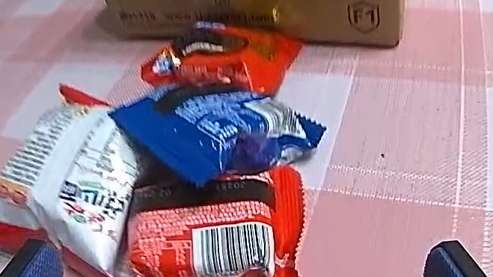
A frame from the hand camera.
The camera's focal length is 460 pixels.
Would the barcode lead if the red-orange pack at pixel (223, 56) and the barcode got reeled in toward the camera together? yes
Rebuilding this photo as paper cutout layers, should the red-orange pack at pixel (223, 56) be placed behind the barcode? yes
